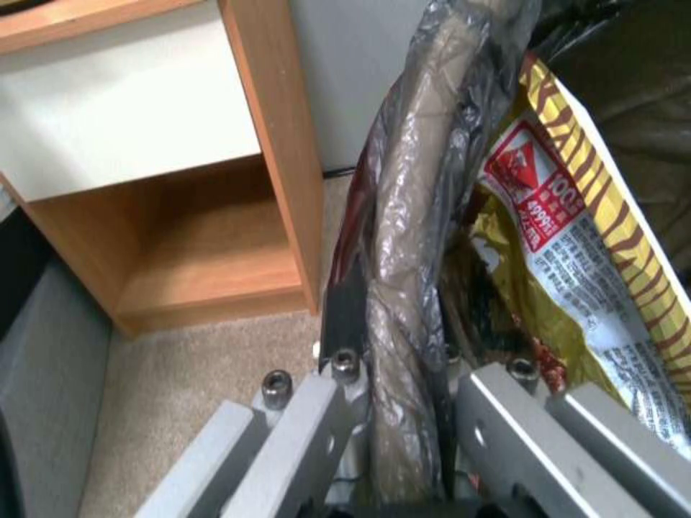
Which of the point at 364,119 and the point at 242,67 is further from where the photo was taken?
the point at 364,119

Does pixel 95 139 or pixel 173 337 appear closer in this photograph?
pixel 95 139

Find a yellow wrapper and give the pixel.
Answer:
[589,238]

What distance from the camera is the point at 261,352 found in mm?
656

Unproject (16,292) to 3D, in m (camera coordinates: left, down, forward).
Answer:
(0.489, 0.035, 0.519)

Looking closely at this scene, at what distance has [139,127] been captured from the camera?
41.5 centimetres

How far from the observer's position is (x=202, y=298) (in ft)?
2.152

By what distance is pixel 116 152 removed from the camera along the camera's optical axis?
1.430ft

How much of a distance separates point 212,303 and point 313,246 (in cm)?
20.6

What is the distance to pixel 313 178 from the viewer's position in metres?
0.742

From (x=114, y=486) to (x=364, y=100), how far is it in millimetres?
706

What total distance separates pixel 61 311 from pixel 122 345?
149mm

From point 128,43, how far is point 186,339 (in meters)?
0.458

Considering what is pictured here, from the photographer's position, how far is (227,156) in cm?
44.3

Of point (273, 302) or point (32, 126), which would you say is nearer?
point (32, 126)

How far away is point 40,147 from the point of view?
0.430m

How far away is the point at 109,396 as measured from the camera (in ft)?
2.147

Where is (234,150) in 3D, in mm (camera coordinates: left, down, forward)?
(138, -104, 438)
